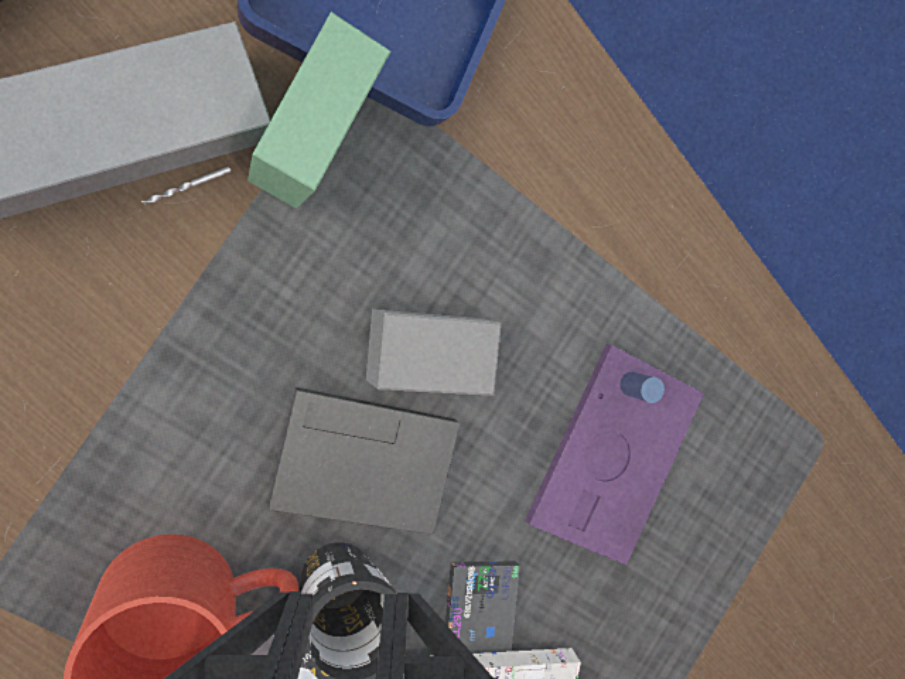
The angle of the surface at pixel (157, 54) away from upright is 90 deg.
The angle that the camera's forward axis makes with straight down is 17 deg.
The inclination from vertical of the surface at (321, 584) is 4 deg.
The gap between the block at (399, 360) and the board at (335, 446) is 1.3 cm.
